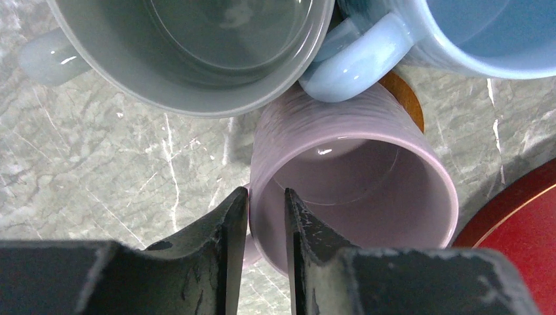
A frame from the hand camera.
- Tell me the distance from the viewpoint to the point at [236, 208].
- approx. 11.2 cm
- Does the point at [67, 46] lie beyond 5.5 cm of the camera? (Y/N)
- Y
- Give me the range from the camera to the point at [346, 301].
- approx. 3.3 cm
